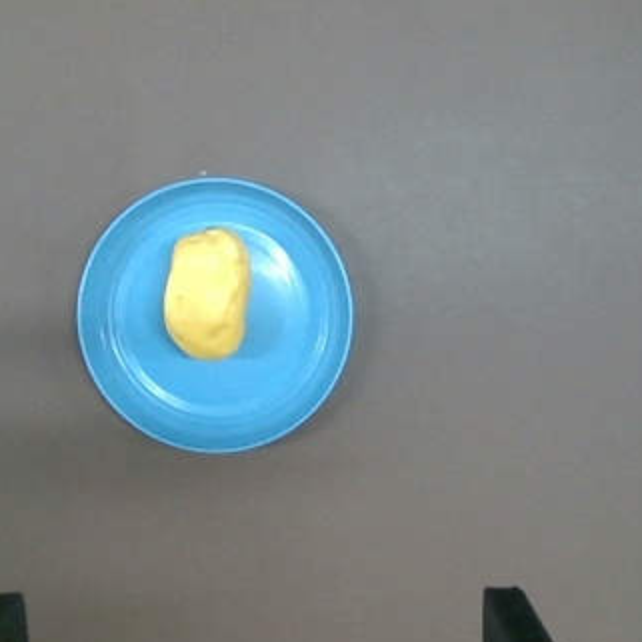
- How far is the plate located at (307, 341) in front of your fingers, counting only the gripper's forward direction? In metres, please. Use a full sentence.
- Moving straight along its axis, the tool tip reaches the level of the plate located at (307, 341) after 0.407 metres.
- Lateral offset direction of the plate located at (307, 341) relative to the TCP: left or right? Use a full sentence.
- In the photo, the plate located at (307, 341) is found to the right of the gripper.
